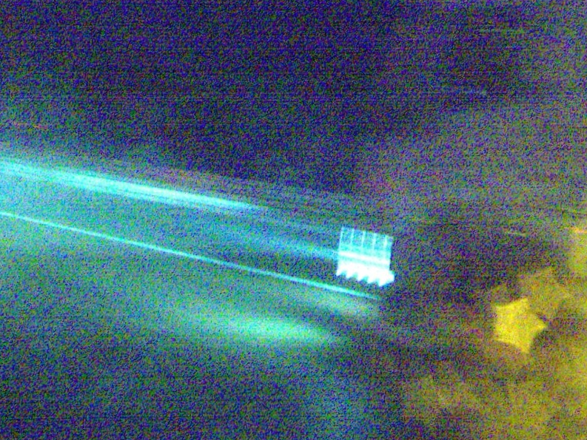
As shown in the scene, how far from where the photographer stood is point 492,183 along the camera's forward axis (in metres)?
5.72

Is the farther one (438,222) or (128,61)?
(128,61)

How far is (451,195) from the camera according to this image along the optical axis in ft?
19.2

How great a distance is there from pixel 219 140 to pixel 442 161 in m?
39.4

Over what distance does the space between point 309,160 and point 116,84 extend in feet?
59.5

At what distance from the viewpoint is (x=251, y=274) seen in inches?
397

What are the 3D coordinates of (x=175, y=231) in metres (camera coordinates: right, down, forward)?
(-2.47, 0.21, 15.08)

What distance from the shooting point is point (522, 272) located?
560cm

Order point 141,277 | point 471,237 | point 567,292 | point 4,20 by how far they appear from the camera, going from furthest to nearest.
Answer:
point 4,20
point 141,277
point 471,237
point 567,292

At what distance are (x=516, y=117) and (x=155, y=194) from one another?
1079 centimetres

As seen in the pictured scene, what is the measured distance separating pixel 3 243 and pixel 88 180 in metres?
6.68

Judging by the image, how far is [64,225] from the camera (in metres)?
12.6

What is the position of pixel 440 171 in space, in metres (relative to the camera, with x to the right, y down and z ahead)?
(1.16, -0.38, 5.88)

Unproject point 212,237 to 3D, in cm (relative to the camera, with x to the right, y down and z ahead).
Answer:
(-167, 33, 1478)

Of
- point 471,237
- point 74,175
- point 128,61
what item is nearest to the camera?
point 471,237

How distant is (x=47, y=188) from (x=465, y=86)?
530 inches

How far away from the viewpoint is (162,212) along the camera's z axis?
15.4 metres

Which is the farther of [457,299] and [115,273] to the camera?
[115,273]

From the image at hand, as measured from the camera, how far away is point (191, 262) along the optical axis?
34.2ft

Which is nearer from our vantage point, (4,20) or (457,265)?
(457,265)

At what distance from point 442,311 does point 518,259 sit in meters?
0.71

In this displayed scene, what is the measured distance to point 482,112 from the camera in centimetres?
567

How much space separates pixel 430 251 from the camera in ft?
19.3
